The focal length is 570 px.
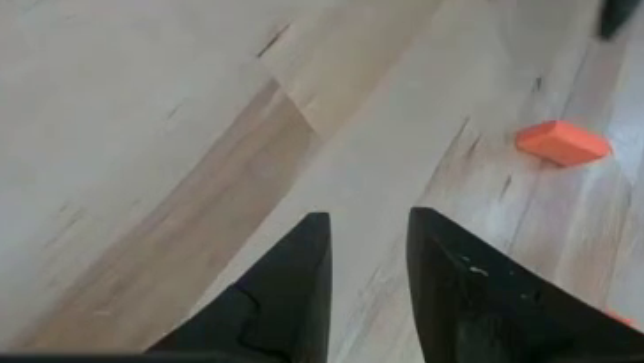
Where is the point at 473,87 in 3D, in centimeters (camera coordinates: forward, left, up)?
(27.0, -7.2, 4.5)

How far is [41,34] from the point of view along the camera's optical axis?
14.7 centimetres

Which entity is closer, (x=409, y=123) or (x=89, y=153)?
(x=89, y=153)

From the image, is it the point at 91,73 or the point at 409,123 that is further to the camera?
the point at 409,123

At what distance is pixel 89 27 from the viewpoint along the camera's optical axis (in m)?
0.155

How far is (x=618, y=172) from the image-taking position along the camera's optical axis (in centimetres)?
35.0

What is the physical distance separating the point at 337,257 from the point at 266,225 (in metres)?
0.030

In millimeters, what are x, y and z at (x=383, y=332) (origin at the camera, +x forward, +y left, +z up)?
(202, -21, -51)

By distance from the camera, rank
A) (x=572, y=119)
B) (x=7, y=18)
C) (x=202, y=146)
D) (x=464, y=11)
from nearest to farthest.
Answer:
(x=7, y=18), (x=202, y=146), (x=464, y=11), (x=572, y=119)

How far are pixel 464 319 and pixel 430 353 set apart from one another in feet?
0.062

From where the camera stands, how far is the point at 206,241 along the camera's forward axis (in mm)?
166

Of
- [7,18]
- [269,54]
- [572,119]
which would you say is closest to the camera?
[7,18]

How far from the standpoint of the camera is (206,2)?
0.182 m

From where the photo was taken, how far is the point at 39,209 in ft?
0.456

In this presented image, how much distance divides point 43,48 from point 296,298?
4.46 inches

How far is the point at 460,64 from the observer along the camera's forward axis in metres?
0.267

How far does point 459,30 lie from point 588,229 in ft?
0.428

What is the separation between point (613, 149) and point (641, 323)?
0.103 m

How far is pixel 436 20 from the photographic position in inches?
10.31

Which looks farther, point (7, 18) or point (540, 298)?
point (7, 18)

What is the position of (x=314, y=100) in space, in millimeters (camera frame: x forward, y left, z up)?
(203, 3, 29)

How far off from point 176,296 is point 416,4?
6.66 inches

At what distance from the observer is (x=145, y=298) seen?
5.99 inches
